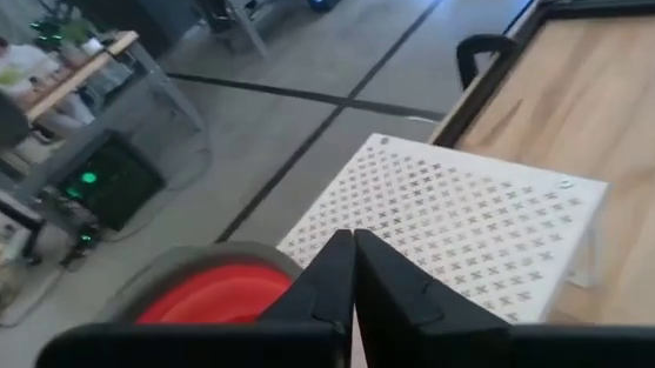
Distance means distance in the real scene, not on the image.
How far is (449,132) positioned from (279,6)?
433.7 cm

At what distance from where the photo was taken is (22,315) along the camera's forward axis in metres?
2.53

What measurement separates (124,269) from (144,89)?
1.46 metres

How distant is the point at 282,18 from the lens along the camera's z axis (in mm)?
4129

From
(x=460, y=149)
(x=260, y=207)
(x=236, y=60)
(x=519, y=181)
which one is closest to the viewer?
(x=519, y=181)

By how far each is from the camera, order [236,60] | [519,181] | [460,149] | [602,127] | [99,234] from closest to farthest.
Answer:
[519,181] < [602,127] < [460,149] < [99,234] < [236,60]

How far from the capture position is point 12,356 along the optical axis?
7.432 feet

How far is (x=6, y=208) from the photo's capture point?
294.5 cm

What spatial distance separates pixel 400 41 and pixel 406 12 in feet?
1.43

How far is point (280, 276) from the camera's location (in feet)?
0.87

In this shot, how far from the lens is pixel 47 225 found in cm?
324.4

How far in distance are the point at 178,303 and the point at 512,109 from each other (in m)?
0.50

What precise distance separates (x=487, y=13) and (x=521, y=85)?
7.321 feet

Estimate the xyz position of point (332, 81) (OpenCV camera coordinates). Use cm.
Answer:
(3.2, -73.7, 274.0)

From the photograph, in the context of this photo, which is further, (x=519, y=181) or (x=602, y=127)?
(x=602, y=127)

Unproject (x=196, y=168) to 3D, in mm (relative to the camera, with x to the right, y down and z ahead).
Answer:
(-958, -112, 2779)

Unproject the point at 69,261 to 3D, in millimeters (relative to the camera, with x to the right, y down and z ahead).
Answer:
(-1876, 566, 2730)

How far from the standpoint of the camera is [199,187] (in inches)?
102.20

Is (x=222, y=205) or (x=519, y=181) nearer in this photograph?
(x=519, y=181)

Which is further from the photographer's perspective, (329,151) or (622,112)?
(329,151)

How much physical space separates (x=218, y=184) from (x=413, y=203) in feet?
7.63

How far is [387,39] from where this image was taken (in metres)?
2.80

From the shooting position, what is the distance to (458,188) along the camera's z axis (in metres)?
0.33
